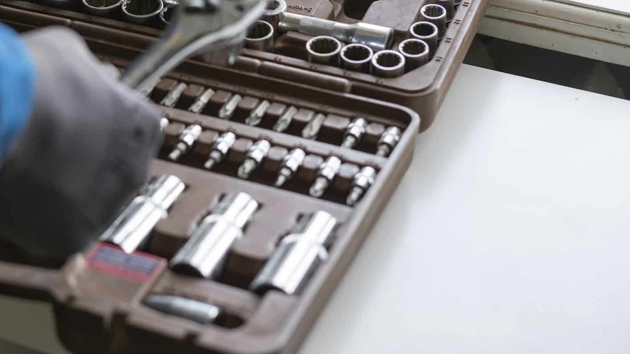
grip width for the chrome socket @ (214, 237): 2 centimeters
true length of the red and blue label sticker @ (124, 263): 4 centimeters
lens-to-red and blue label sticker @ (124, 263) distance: 74 centimeters
